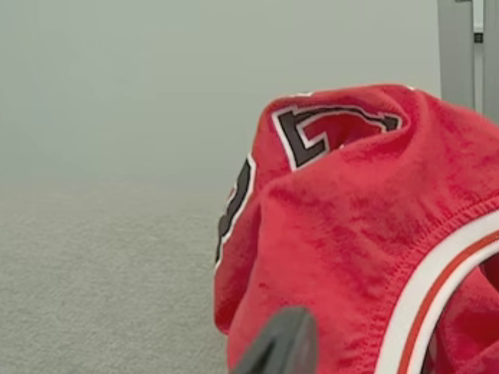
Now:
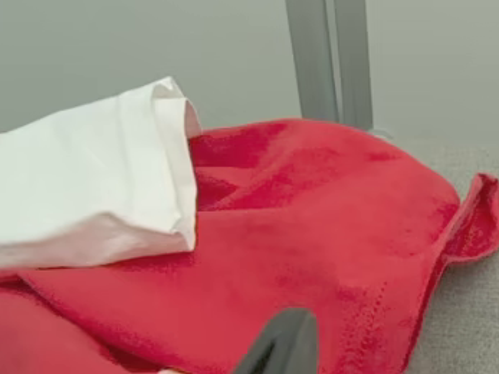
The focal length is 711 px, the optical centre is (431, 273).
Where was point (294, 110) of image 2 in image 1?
hidden
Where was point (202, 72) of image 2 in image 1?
hidden
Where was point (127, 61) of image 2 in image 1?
hidden
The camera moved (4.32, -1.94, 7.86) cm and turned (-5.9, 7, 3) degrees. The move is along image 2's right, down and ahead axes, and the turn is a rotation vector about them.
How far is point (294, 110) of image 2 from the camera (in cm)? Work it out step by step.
In image 1: hidden, so can't triangulate
Estimated depth ≈ 74.4 cm
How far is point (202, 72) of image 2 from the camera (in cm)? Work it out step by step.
In image 1: hidden, so can't triangulate
Estimated depth ≈ 73.4 cm
